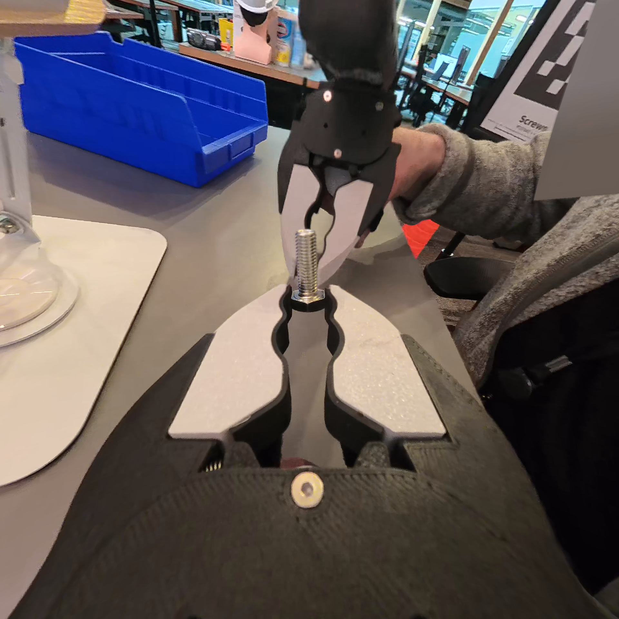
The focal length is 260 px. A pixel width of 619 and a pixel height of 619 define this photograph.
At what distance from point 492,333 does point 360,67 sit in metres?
0.257

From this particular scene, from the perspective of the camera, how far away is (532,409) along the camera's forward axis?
0.216m

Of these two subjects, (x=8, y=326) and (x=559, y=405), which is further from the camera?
(x=559, y=405)

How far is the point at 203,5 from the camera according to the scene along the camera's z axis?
12.880 feet

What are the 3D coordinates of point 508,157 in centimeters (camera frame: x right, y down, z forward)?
(22.4, -17.1, 29.3)

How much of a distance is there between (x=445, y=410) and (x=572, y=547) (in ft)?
0.768

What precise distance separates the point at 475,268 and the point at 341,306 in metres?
0.418

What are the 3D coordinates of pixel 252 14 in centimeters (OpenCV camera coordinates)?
(-27.1, -139.5, 122.9)

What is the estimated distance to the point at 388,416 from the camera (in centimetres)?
6.6

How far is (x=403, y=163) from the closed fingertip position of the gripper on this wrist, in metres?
0.184

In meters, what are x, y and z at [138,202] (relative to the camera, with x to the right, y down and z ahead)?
(-0.203, -0.127, 0.308)

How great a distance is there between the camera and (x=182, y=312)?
219 mm

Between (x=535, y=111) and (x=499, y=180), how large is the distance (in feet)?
1.431

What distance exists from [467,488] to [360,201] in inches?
7.72

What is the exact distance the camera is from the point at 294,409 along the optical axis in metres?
0.184

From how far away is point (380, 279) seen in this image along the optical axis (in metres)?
0.306

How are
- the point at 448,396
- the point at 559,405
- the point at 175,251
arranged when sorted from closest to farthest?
the point at 448,396 → the point at 559,405 → the point at 175,251

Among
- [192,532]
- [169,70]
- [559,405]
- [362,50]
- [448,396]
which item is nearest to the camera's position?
[192,532]

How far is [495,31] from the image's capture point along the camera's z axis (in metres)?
4.260

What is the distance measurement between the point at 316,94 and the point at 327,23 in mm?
86

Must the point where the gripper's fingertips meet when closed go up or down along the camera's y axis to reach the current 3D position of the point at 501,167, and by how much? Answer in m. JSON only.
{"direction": "up", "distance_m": 0.148}

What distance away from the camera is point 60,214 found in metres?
0.267

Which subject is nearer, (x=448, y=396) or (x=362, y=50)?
(x=448, y=396)

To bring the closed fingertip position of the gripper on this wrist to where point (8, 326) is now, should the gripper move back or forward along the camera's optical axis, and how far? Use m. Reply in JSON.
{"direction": "forward", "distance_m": 0.029}

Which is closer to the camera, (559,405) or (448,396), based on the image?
(448,396)

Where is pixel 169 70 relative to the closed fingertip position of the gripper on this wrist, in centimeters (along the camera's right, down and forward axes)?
(-23.5, -39.2, 29.4)

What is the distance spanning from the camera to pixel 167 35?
3.862m
